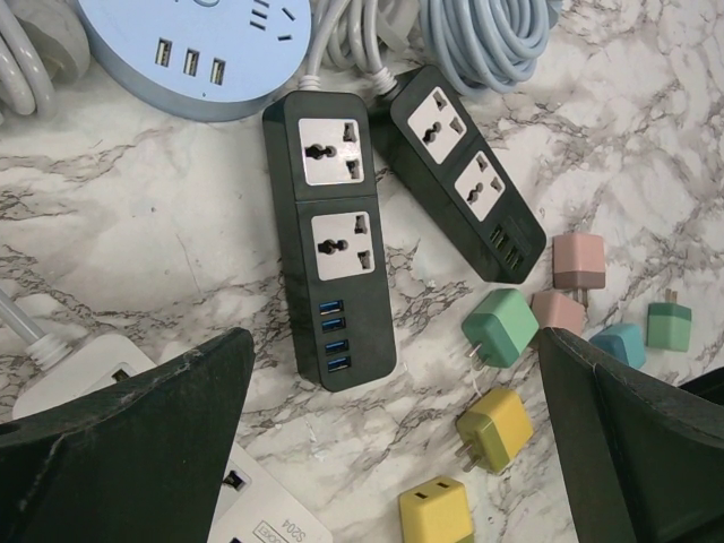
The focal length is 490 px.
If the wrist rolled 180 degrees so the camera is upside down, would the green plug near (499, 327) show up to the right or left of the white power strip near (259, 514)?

Left

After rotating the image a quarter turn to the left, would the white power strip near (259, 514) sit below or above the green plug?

Below

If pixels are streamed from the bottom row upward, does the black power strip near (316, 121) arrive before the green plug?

No

